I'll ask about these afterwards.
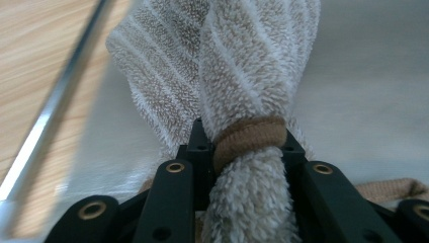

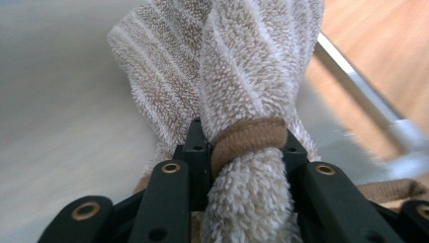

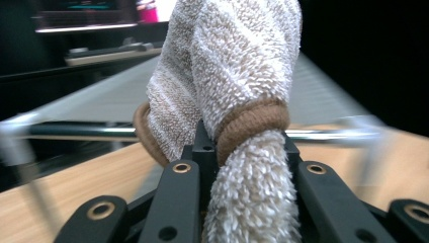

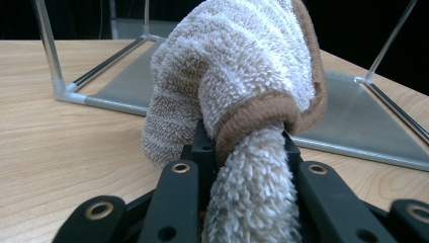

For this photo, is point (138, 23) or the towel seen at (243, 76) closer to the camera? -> The towel seen at (243, 76).
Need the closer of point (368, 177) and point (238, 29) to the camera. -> Point (238, 29).
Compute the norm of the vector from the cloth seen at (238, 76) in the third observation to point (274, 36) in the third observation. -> 2.6 cm.
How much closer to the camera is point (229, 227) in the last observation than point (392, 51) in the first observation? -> 7.5 cm.
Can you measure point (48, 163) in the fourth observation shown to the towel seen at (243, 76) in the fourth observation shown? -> 18.5 cm.
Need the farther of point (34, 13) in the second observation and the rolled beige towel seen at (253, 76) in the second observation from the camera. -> Point (34, 13) in the second observation.
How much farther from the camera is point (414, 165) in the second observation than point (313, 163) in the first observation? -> 3.7 cm.
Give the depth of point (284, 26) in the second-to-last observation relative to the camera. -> 9.6 cm.
